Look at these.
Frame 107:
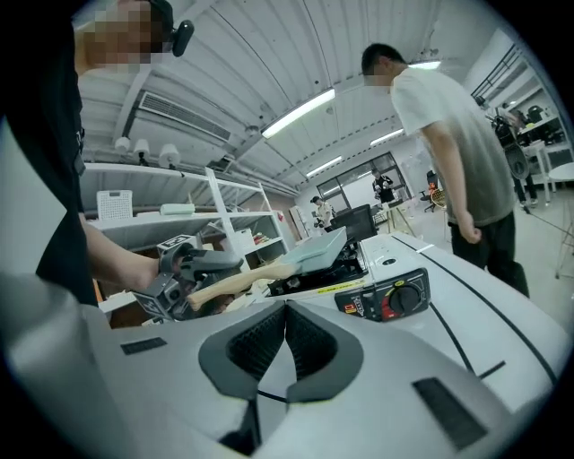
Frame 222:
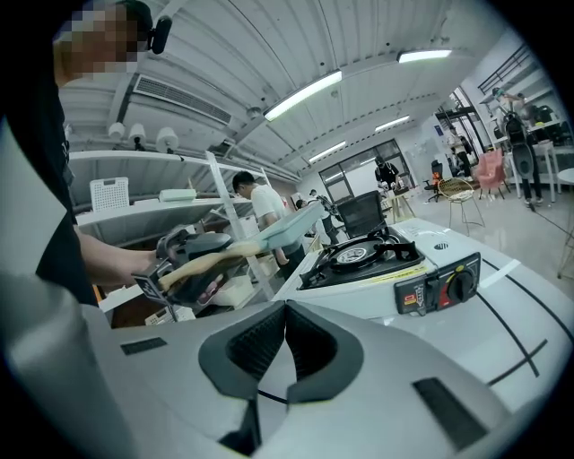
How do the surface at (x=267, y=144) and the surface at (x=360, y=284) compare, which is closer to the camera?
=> The surface at (x=360, y=284).
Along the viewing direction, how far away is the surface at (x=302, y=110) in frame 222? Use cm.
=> Approximately 204 centimeters.
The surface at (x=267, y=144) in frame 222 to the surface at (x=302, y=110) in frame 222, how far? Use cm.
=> Approximately 106 centimeters.
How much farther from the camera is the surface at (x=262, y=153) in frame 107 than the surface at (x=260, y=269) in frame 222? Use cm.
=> 147 centimeters.
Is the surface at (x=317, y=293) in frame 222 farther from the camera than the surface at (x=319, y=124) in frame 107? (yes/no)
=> No.
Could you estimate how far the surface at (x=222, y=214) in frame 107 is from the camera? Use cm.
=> Approximately 122 centimeters.
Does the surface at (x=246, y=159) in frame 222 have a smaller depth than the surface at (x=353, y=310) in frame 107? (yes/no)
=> No.
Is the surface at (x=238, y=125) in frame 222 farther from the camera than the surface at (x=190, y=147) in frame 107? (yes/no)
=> Yes.
